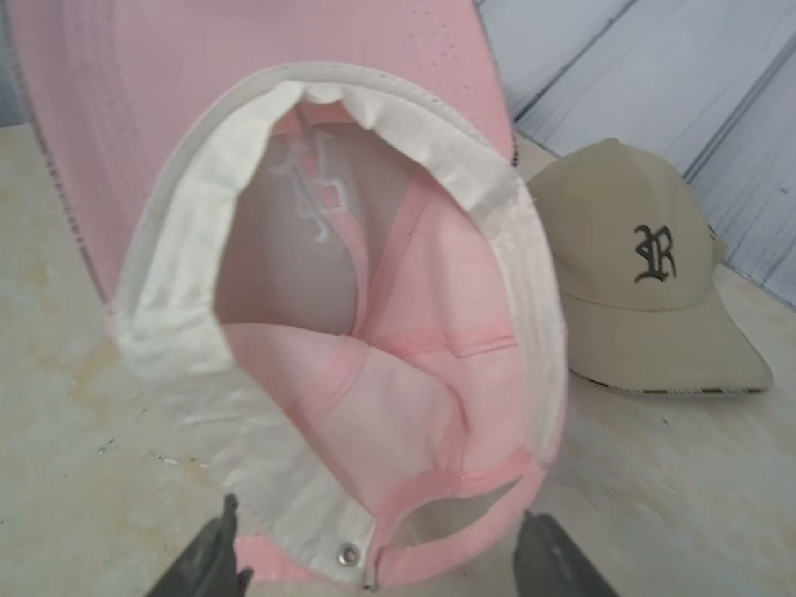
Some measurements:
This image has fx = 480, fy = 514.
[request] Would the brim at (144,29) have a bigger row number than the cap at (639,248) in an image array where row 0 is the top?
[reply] no
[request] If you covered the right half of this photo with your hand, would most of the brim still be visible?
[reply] yes
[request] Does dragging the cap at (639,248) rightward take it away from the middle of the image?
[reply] yes
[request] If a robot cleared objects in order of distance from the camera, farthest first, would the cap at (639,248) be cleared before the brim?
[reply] yes
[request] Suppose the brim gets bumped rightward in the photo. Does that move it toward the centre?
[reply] yes
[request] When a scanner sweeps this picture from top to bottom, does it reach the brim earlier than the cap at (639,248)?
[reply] yes
